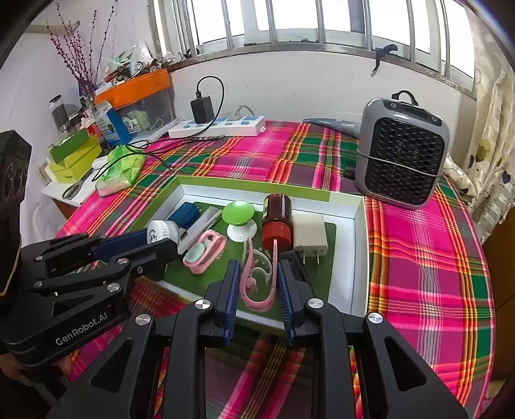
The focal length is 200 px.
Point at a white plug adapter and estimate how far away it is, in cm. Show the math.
Pixel: (309, 233)
Endpoints: (293, 237), (326, 236)
Size in the image = √((326 − 293)² + (237 − 236)²) = 33 px
True size ≈ 3.2 cm
Distance from the camera = focal length × true size / size in the image = 200 × 3.2 / 33 = 19.4 cm
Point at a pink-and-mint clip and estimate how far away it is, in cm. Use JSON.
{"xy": [202, 255], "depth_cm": 17.8}
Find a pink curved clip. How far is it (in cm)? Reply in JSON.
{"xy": [260, 306], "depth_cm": 10.7}
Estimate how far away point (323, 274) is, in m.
0.172
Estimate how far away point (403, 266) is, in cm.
16.0
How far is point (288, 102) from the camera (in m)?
0.526
